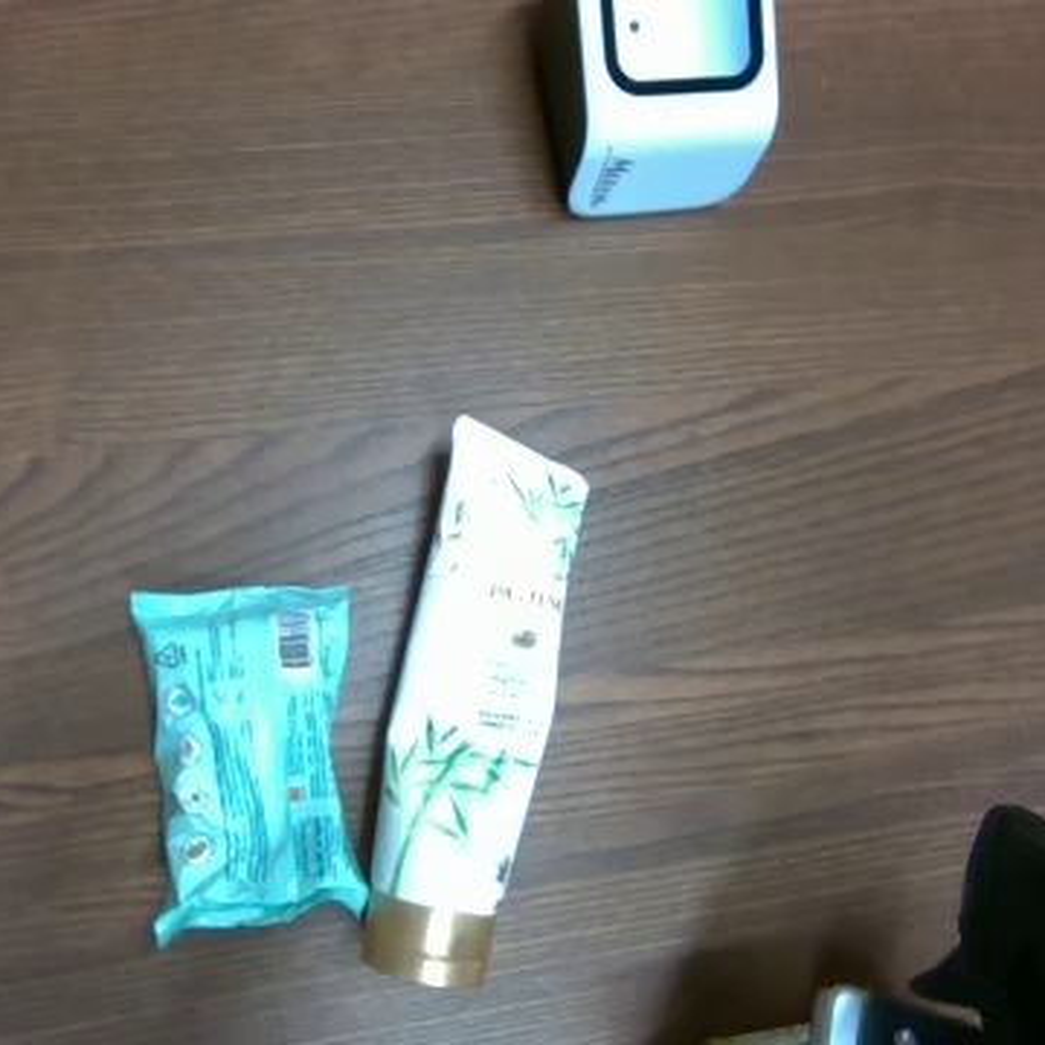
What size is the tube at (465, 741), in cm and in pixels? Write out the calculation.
Real span ≈ 20.3 cm
Edge pixels: (414, 978), (529, 451)
Span in pixels = √((529 − 414)² + (978 − 451)²) = 539 px
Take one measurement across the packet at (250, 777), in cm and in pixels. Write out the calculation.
Real span ≈ 12.7 cm
Edge pixels: (238, 589), (261, 925)
Span in pixels = √((261 − 238)² + (925 − 589)²) = 337 px
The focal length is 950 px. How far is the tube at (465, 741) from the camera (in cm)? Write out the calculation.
Distance = focal length × real span / span in pixels = 950 × 20.3 / 539 = 35.8 cm
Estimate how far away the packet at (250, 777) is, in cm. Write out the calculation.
Distance = focal length × real span / span in pixels = 950 × 12.7 / 337 = 35.8 cm
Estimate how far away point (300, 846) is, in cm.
35.1
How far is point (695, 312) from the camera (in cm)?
44.9
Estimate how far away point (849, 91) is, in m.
0.489
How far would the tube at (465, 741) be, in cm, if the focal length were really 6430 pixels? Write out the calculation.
Distance = focal length × real span / span in pixels = 6430 × 20.3 / 539 = 242.2 cm
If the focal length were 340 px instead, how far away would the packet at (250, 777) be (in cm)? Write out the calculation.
Distance = focal length × real span / span in pixels = 340 × 12.7 / 337 = 12.8 cm
